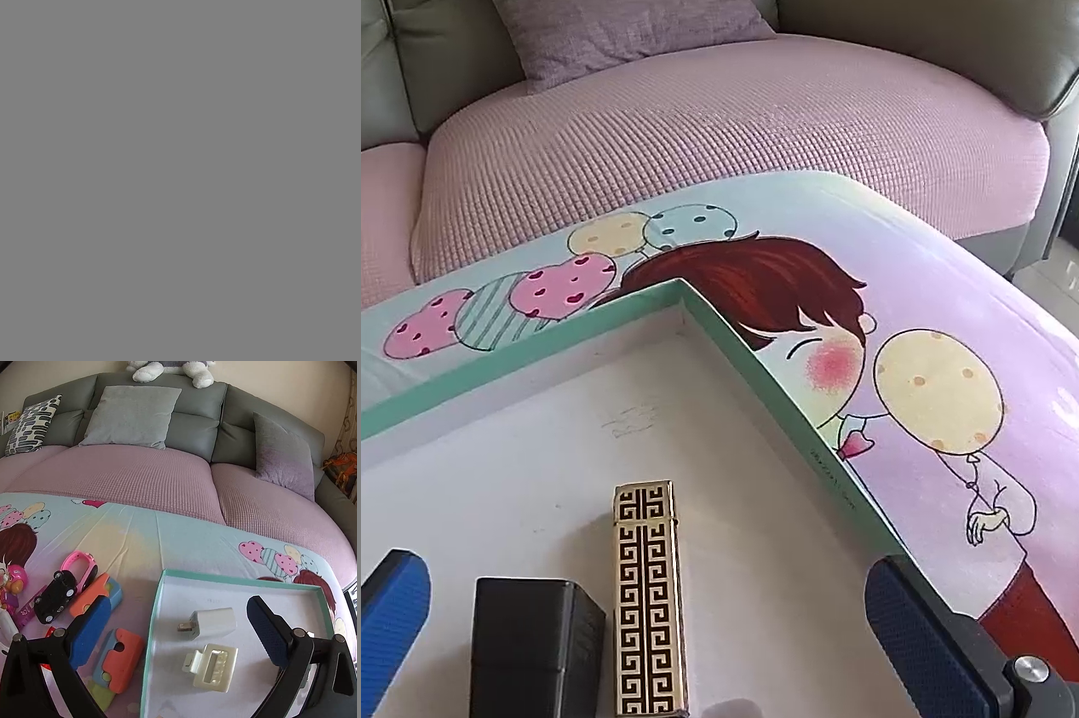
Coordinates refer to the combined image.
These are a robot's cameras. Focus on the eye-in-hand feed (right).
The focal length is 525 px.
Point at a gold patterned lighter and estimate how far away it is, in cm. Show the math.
Position in the image: (648, 598)
Opposite edges: (615, 602), (681, 600)
Size in the image = √((681 - 615)² + (602 - 600)²) = 66 px
Real size ≈ 2.0 cm
Distance from the camera = focal length × real size / size in the image = 525 × 2.0 / 66 = 15.9 cm
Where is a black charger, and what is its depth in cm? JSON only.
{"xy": [536, 657], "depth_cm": 12.2}
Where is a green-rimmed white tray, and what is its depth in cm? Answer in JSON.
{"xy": [550, 347], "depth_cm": 22.3}
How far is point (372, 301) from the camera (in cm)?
38.4
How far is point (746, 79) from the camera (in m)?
0.514
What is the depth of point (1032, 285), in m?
0.928
